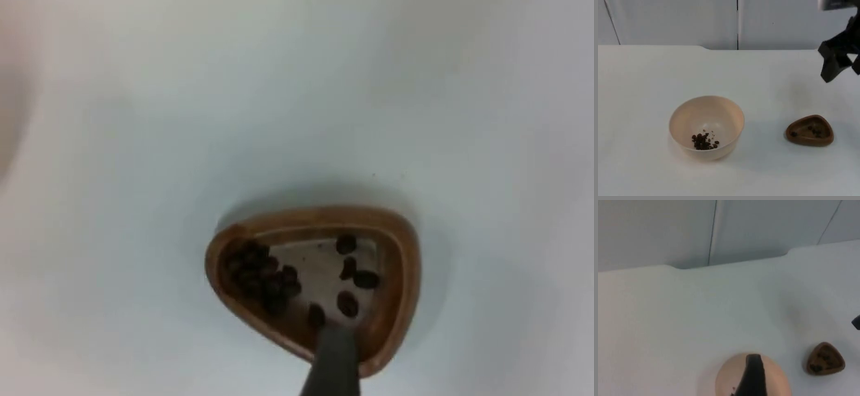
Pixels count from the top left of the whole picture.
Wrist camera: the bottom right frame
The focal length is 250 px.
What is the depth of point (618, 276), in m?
0.653
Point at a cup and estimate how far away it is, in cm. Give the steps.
Position in the image: (825, 358)
Edge pixels: (825, 342), (825, 374)
Apparent size = 374 - 342 = 32 px
True size ≈ 7.8 cm
Distance from the camera = focal length * true size / apparent size = 250 * 7.8 / 32 = 60.9 cm
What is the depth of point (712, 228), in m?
0.651
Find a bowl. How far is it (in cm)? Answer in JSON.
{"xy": [780, 381], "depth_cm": 49.5}
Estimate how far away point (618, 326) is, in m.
0.565
